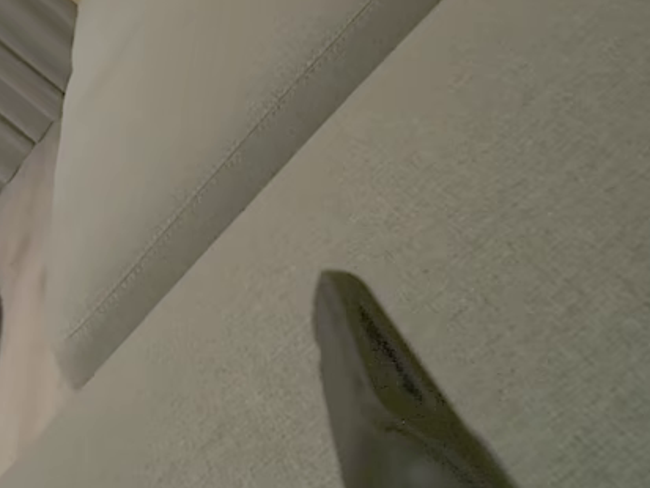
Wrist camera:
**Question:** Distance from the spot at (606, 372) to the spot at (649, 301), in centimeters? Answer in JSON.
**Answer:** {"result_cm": 2.2}

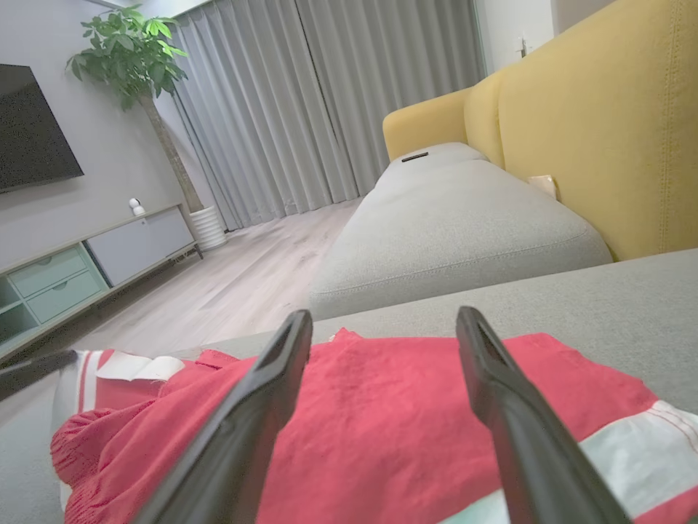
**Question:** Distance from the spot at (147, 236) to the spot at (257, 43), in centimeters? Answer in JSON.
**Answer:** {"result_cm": 211.4}

